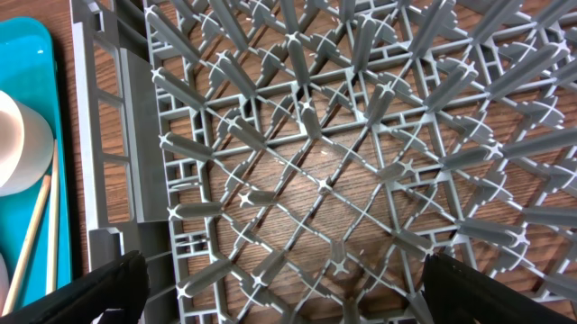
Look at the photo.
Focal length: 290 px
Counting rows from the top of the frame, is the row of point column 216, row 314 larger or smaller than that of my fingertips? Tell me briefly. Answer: The row number is larger for point column 216, row 314.
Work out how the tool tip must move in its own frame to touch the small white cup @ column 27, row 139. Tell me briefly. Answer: You'd move 25.6 cm left, 2.9 cm down and 19.5 cm forward.
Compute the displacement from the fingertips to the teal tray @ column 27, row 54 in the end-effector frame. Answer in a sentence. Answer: Along the gripper's own axes, the teal tray is offset from the fingertips by 31.7 cm left, 4.3 cm up and 30.2 cm forward.
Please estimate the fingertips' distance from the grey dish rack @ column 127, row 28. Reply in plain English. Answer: Distance from the fingertips to the grey dish rack: 29.0 cm.
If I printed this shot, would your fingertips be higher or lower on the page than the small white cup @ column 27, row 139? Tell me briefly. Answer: The fingertips are lower in the shot.
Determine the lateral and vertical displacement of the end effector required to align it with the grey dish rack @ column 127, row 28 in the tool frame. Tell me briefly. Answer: Shift 15.4 cm left and 7.2 cm up.
